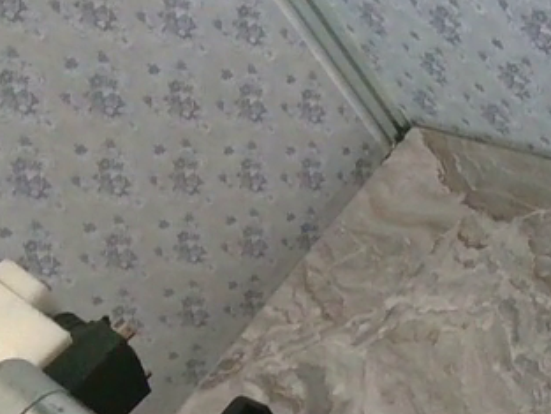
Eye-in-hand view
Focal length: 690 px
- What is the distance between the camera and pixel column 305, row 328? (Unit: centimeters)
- 77 cm.
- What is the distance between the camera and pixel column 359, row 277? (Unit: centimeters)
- 77 cm.
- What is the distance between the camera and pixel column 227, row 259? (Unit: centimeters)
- 87 cm.
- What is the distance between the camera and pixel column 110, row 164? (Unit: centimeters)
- 77 cm.
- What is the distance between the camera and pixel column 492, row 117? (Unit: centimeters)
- 75 cm.
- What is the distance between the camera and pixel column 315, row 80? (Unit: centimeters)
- 87 cm.
